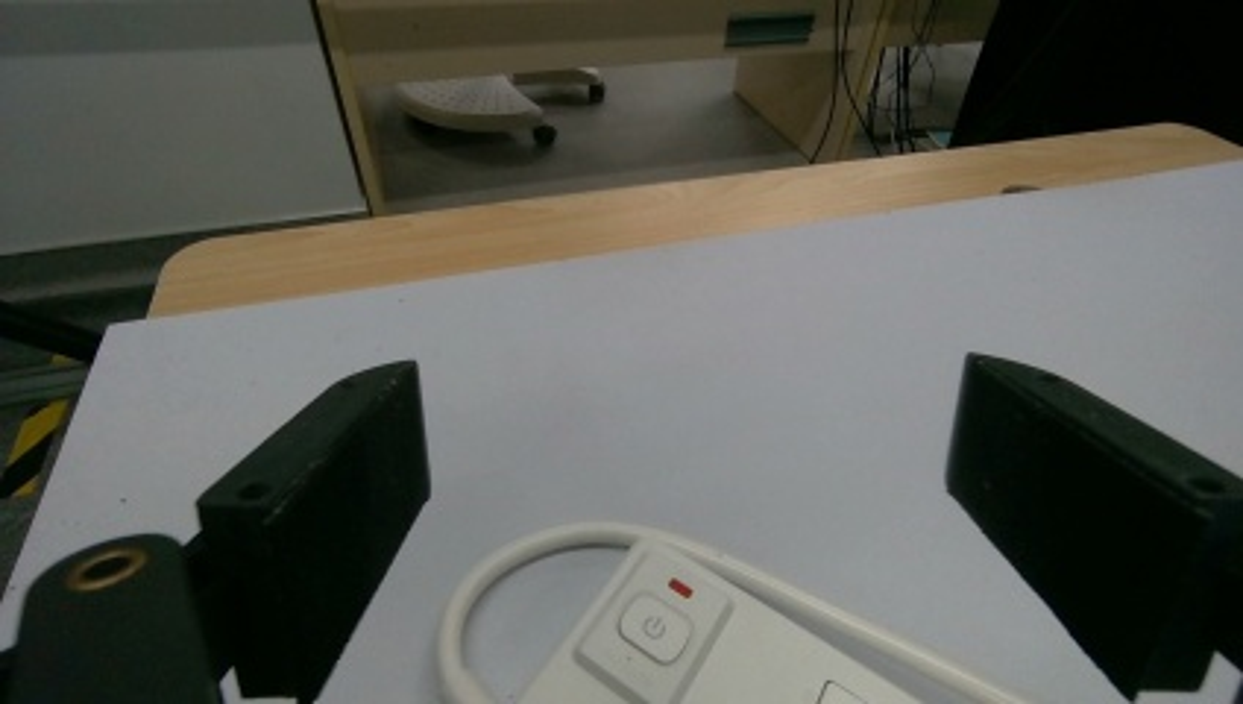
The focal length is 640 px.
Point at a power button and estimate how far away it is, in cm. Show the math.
Pixel: (655, 629)
Endpoints: (627, 610), (681, 646)
Size in the image = sqrt((681 - 627)**2 + (646 - 610)**2) = 65 px
True size ~ 1.7 cm
Depth = focal length * true size / size in the image = 640 * 1.7 / 65 = 16.7 cm
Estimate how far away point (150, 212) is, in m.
1.24
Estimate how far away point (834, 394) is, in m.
0.27
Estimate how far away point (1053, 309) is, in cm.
32.2
